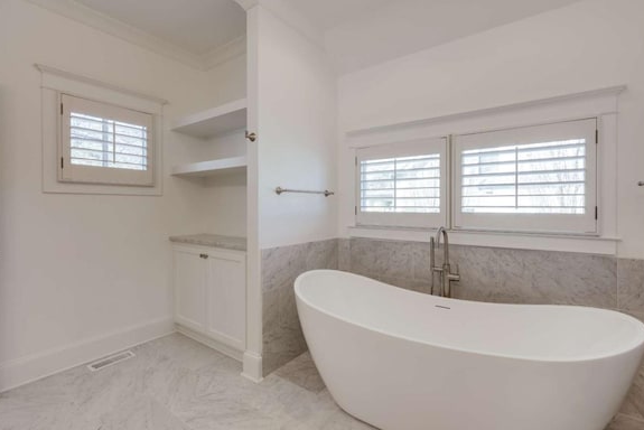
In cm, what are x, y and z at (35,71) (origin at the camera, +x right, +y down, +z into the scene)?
(-192, -96, 201)

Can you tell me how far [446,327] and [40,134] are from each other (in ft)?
9.87

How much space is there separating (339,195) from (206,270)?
1.31 meters

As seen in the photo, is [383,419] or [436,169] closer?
[383,419]

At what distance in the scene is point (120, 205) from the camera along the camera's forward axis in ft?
7.84

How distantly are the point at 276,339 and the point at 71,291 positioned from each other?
154 cm

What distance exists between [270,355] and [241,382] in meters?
0.24

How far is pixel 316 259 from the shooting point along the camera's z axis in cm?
237

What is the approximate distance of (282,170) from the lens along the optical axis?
2083 mm

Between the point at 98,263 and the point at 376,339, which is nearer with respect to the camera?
the point at 376,339

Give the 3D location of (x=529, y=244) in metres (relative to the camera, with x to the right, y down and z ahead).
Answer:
(1.33, 0.19, 1.75)

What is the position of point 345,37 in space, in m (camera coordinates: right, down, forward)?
(0.20, -1.45, 2.35)

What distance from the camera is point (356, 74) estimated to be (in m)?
2.49

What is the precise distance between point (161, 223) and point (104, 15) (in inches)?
64.7

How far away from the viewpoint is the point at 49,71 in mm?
2051

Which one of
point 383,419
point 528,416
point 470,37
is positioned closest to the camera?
point 528,416

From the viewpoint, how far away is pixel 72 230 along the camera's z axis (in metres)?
2.15

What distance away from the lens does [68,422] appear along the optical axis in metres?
1.54

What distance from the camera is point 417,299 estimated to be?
1.89m

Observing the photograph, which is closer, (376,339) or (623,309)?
(376,339)

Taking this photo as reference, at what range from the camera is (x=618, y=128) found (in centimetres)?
152

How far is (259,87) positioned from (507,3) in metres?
1.67

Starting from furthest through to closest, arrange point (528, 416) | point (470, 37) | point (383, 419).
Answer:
point (470, 37) → point (383, 419) → point (528, 416)
